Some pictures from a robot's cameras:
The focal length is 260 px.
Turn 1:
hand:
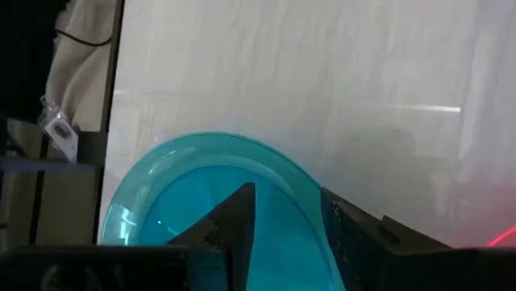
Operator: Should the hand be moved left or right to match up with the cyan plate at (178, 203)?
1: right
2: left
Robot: 2: left
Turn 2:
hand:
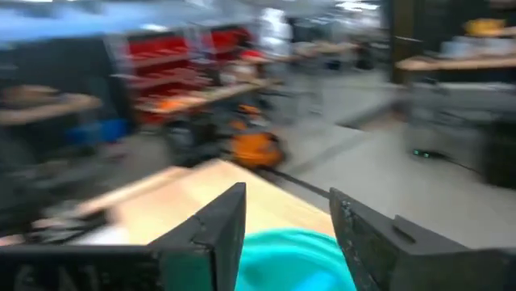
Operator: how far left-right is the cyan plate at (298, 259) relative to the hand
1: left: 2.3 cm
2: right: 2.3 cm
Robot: 2: right: 2.3 cm
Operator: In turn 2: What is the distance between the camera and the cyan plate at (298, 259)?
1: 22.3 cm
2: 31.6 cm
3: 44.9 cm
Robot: 1: 22.3 cm
